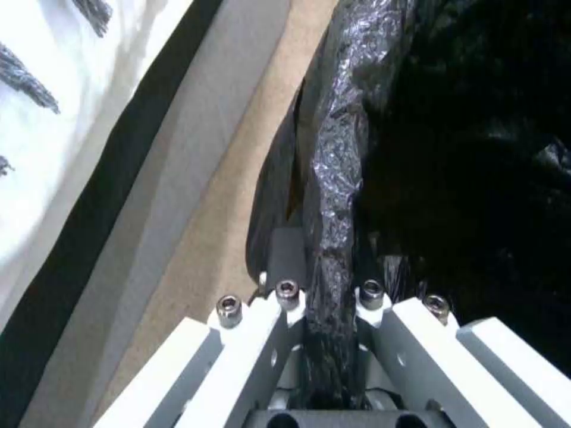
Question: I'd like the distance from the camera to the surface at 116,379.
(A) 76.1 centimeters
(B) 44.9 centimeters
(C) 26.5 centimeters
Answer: (B) 44.9 centimeters

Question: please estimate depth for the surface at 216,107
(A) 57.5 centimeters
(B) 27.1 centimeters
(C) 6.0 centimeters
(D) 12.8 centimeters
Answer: (A) 57.5 centimeters

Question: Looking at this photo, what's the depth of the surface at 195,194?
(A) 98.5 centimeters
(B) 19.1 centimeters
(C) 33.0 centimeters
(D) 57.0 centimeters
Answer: (D) 57.0 centimeters

